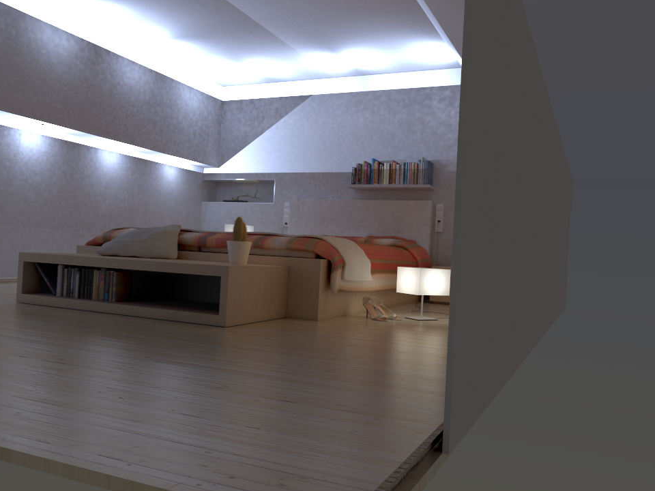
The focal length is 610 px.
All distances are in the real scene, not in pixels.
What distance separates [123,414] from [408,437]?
0.65 m

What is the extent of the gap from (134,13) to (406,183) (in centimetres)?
303

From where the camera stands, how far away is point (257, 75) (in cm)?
689

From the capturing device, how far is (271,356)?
7.37 feet

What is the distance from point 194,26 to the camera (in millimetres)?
5466

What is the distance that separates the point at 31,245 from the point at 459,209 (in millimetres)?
4944

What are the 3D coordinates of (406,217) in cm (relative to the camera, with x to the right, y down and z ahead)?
(83, -30, 634)

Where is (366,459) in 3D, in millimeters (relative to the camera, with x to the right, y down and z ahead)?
(74, 414, 1169)

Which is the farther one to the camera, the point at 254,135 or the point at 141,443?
the point at 254,135

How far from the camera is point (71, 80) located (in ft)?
17.4

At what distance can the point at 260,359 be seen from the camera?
2.19m

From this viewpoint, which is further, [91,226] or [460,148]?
[91,226]

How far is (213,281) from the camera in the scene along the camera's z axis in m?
3.70

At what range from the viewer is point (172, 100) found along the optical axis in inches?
259

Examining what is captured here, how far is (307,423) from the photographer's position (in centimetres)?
139

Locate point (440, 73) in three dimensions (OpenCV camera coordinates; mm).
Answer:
(1183, -1806, 6354)

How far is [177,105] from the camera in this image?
6.65 metres

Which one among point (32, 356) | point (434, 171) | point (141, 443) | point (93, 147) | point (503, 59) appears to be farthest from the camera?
point (434, 171)

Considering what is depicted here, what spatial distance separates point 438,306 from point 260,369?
3.27 metres

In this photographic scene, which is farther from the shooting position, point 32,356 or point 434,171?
point 434,171

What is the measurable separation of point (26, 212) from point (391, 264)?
3.19m

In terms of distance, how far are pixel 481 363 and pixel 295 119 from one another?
5.82m

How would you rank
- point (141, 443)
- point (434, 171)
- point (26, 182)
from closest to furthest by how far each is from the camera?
point (141, 443), point (26, 182), point (434, 171)
